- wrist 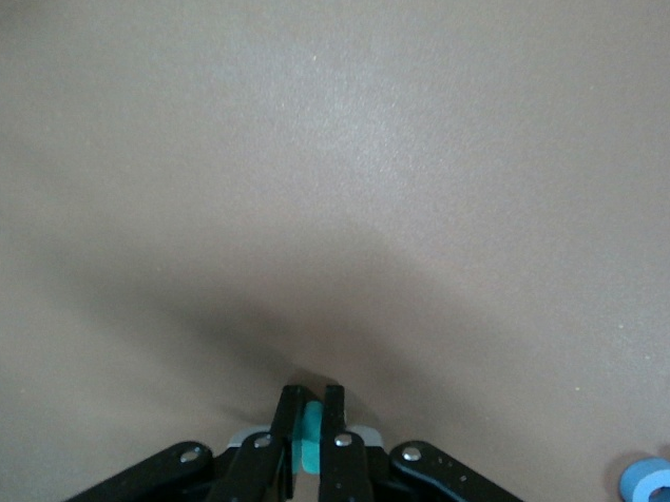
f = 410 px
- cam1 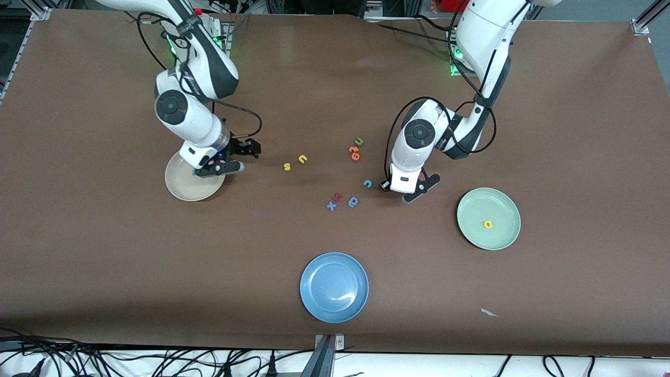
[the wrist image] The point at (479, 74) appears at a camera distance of 14.7 centimeters.
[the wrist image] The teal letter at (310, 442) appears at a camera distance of 14.7 centimeters.
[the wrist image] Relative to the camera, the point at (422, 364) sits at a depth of 15.7 centimeters.
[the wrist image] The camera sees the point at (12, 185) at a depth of 14.9 centimeters.
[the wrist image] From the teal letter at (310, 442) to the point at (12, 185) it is 14.3 centimeters.
